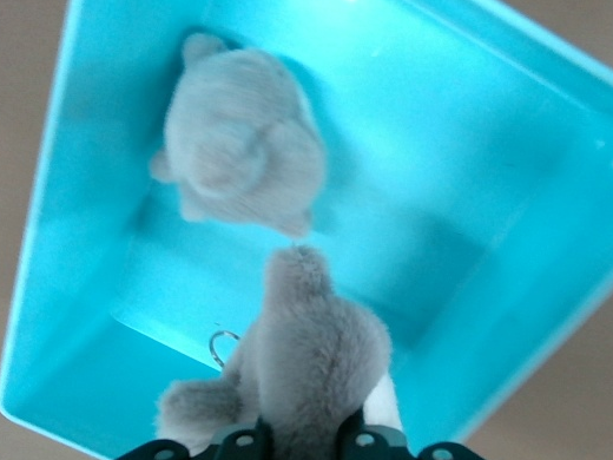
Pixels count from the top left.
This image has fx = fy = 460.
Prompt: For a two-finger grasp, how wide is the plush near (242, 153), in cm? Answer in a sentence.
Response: From the image, the width of the plush near (242, 153) is estimated at 8.1 cm.

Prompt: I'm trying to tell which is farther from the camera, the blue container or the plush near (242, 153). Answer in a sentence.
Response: Of the blue container and the plush near (242, 153), the more remote from the camera is the blue container.

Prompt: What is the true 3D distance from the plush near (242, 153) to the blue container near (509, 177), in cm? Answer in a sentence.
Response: Measured in 3D, the distance from the plush near (242, 153) to the blue container near (509, 177) is 16.5 cm.

